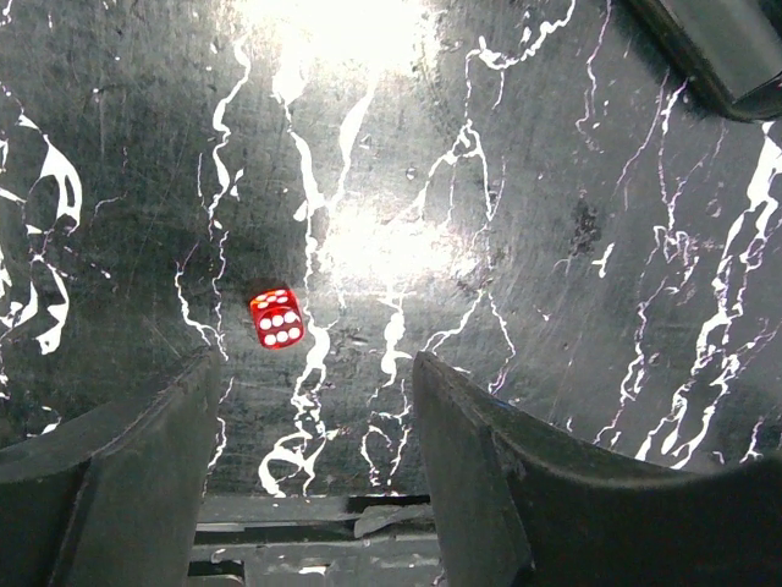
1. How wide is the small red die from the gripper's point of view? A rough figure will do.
2 centimetres
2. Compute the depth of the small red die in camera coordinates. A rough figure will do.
20 centimetres
